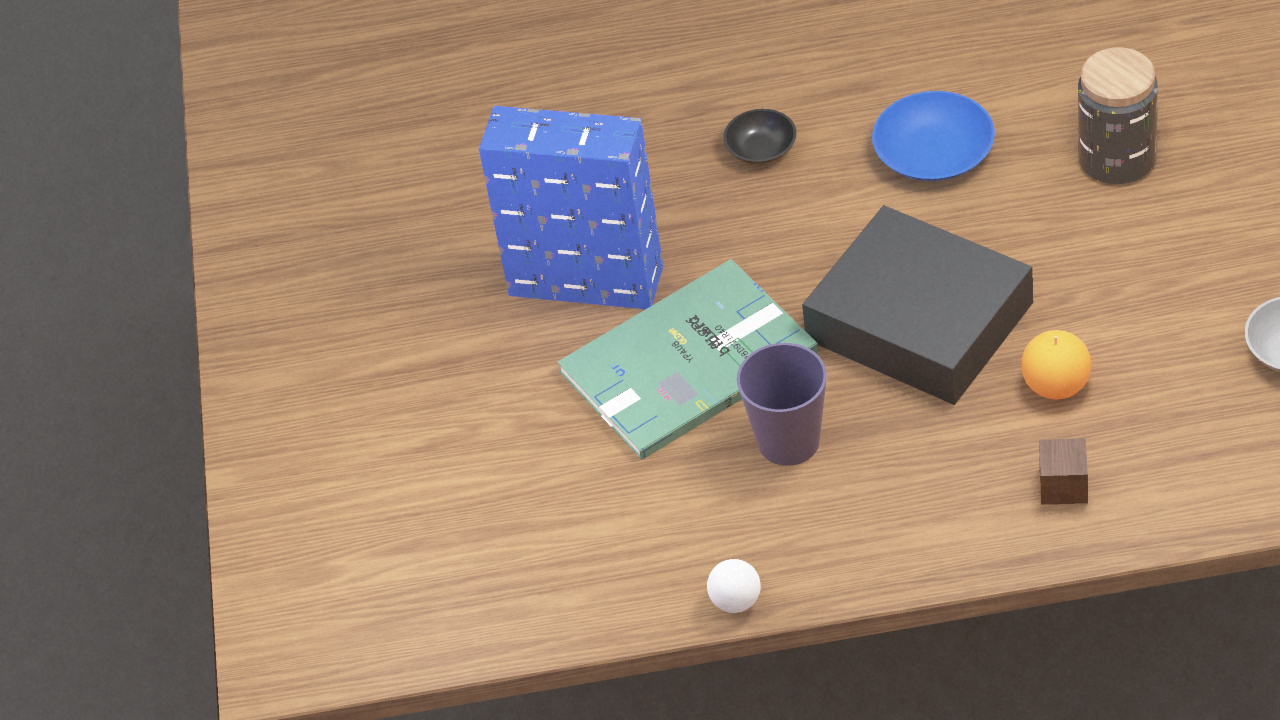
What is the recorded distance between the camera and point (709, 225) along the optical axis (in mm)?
3399

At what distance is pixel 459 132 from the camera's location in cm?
352.7

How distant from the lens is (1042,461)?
3095 millimetres

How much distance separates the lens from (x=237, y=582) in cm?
316.0

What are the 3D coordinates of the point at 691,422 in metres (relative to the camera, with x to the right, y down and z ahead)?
(0.051, 0.062, 3.215)

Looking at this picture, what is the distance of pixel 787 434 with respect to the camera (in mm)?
3133

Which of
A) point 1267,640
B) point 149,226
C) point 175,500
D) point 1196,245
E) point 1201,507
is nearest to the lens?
point 1201,507

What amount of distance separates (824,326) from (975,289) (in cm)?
15.4

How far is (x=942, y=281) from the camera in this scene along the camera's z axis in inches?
127.56

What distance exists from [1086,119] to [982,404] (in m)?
0.332

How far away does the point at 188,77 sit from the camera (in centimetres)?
362.8

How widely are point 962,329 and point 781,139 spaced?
37.2 centimetres

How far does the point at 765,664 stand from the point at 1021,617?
307 millimetres

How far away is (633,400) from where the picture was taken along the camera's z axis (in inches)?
127.39

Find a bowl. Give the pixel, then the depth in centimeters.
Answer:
(933, 135), 344.3 centimeters

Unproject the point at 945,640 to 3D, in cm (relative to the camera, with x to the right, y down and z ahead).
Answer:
(35.9, 32.9, 383.5)

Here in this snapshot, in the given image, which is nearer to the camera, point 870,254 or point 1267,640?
point 870,254

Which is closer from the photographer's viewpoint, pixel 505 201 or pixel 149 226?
pixel 505 201

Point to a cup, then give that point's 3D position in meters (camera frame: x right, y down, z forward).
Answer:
(784, 400), at (0.142, 0.040, 3.200)
